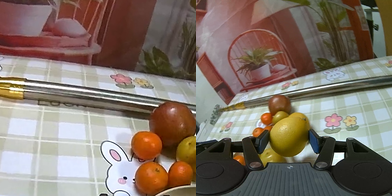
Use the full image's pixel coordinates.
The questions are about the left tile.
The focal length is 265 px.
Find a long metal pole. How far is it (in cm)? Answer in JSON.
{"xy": [74, 91], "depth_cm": 36.4}
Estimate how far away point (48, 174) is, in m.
0.273
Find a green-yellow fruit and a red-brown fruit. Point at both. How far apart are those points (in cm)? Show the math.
Green-yellow fruit: at (193, 152), depth ≈ 31.3 cm
Red-brown fruit: at (173, 124), depth ≈ 33.0 cm
Gap across the image ≈ 4.1 cm
Depth gap = 33.0 - 31.3 = 1.7 cm
Straight-line distance = √(gap across the image² + depth gap²) = √(4.1² + 1.7²) = 4.4 cm
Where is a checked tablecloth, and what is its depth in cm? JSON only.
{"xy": [14, 153], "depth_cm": 27.9}
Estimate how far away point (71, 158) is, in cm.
30.1
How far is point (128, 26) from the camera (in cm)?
64.3
